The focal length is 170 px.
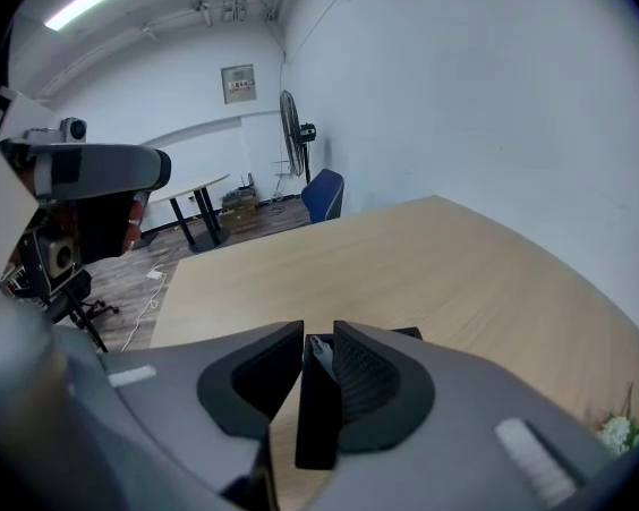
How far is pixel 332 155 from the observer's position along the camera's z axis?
138.8 centimetres

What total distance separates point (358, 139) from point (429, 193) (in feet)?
2.084

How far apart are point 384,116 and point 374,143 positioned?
0.177 metres

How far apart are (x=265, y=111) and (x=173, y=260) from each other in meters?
2.346

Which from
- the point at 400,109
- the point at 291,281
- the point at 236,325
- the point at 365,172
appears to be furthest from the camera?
the point at 365,172

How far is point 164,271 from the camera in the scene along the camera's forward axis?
1546 mm

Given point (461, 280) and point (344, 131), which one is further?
point (344, 131)

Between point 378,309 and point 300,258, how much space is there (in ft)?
0.664

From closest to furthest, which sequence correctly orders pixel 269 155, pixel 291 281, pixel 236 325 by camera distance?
pixel 236 325
pixel 291 281
pixel 269 155

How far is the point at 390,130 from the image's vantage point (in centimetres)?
72.6

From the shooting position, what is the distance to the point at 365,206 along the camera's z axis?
46.98 inches

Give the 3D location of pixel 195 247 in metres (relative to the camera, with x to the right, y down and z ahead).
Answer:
(-1.506, -0.074, 1.827)

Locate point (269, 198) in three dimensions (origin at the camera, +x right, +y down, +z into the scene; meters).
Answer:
(-0.857, -0.951, 2.742)

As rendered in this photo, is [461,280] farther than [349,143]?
No

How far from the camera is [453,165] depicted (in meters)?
0.511

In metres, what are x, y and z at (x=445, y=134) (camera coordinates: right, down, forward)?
(0.495, -0.463, 0.482)

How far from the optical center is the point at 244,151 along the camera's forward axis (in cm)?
219.7

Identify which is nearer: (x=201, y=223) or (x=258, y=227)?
(x=258, y=227)

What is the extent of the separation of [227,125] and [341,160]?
6.424ft

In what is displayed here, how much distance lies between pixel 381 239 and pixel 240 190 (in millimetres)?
2534

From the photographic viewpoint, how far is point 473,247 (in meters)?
0.346

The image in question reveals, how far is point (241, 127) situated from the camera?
6.493 feet

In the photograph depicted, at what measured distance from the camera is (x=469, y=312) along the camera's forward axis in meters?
0.226
